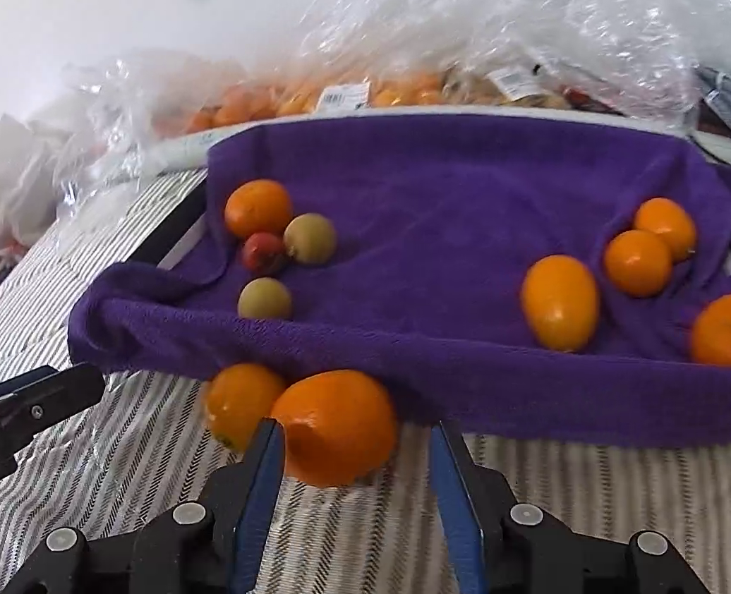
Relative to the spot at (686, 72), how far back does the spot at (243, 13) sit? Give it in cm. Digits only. 16.9
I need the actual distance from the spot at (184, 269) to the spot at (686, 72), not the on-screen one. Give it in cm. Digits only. 38.8
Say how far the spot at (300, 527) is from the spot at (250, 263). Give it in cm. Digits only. 13.7
